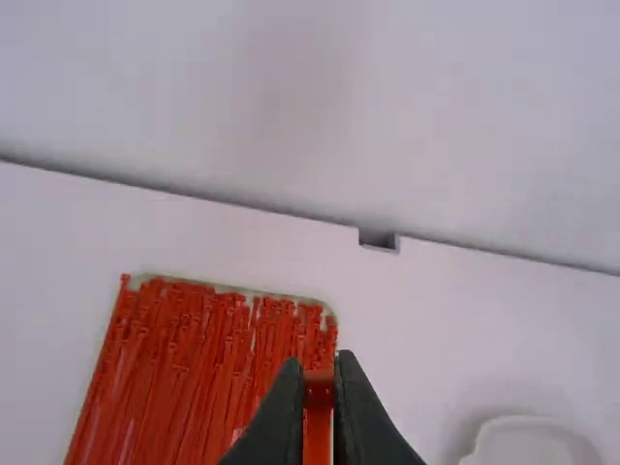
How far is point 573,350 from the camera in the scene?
1.910 feet

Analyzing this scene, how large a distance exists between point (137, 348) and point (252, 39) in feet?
1.106

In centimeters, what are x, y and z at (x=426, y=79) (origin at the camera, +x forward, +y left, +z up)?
(36.9, -10.6, 15.4)

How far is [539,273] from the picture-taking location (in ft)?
2.083

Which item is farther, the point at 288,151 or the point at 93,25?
the point at 288,151

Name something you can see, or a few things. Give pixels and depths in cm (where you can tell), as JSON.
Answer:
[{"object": "container", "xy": [528, 441], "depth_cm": 49.1}, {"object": "tie", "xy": [319, 430]}]

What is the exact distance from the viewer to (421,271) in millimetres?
572

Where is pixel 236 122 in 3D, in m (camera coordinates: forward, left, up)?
(0.427, 0.092, 0.129)

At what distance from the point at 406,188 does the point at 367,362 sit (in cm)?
23.8

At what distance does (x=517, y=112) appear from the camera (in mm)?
400

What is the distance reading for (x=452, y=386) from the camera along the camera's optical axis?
0.501m

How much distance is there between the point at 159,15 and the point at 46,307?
0.326 metres

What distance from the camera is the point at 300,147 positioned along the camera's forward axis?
458mm

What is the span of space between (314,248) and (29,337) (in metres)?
0.344

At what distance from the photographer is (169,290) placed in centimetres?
44.8

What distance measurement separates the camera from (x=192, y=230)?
0.500m

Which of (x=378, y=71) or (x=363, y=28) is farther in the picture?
(x=378, y=71)

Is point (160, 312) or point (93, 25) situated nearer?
point (93, 25)
